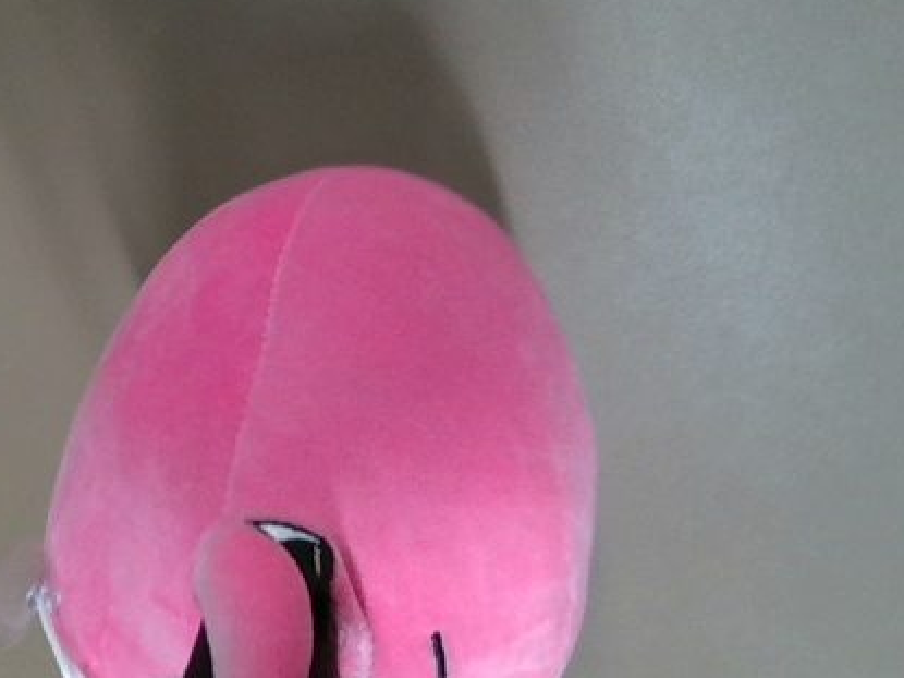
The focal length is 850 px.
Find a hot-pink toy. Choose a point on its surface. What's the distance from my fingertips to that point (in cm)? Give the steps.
Where the fingertips would meet: at (272, 644), depth ≈ 16.4 cm
Hot-pink toy: at (338, 367), depth ≈ 18.8 cm
Forward = object depth - fingertip depth = 18.8 - 16.4 = 2.4 cm
Right of the fingertips ≈ 1.3 cm
Down from the fingertips ≈ -5.3 cm
Straight-line distance = √(forward² + right² + down²) = √(2.4² + 1.3² + (-5.3)²) = 6.0 cm
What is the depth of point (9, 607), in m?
0.481
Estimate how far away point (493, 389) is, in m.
0.198
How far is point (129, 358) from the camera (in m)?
0.204
